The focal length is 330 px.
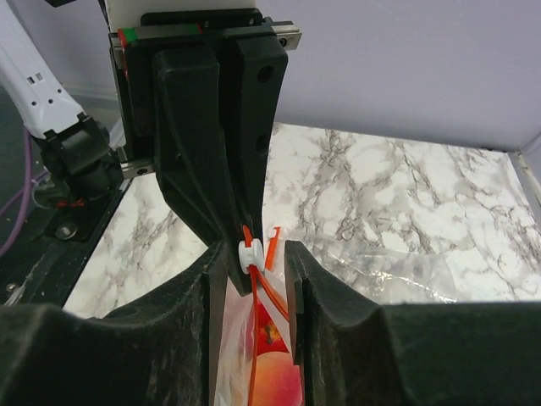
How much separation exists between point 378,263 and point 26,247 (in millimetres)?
526

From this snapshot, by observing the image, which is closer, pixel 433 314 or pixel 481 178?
pixel 433 314

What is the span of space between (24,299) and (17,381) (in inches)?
20.89

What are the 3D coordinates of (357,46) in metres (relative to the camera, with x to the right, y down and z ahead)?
(0.154, -0.276, 0.585)

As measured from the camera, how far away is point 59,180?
0.485m

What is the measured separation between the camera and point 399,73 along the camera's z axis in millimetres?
610

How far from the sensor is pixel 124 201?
0.557 meters

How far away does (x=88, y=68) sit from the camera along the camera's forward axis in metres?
0.720

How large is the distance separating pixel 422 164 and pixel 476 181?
0.332ft

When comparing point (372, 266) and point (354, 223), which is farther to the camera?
point (354, 223)

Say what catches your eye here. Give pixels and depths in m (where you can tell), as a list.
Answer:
- slider (251, 253): 0.156 m
- peach (274, 373)

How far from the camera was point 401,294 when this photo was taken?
470 millimetres

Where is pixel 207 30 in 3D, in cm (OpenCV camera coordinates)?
(-2.4, -6.6, 12.8)

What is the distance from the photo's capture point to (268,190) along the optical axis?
58.2 centimetres

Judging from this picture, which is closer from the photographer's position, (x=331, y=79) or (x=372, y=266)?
(x=372, y=266)

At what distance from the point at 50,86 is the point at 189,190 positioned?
361mm

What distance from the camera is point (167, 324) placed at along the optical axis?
6.1 cm

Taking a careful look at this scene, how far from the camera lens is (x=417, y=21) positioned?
538 mm
